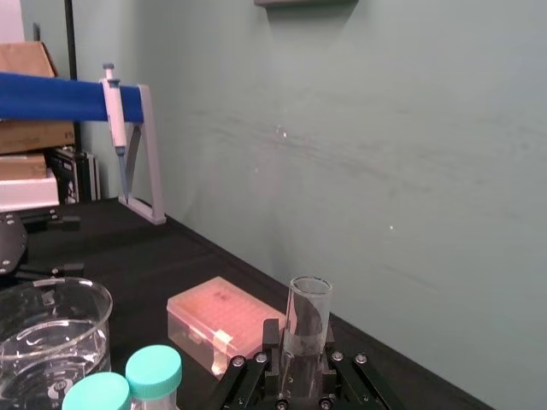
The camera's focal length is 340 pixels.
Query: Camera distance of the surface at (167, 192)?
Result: It's roughly 128.9 centimeters from the lens.
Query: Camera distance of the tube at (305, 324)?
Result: It's roughly 14.4 centimeters from the lens.
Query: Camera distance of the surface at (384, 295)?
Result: It's roughly 75.2 centimeters from the lens.
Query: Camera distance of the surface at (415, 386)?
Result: It's roughly 38.5 centimeters from the lens.
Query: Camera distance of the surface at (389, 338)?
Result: It's roughly 76.3 centimeters from the lens.
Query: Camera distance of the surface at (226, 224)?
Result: It's roughly 108.4 centimeters from the lens.
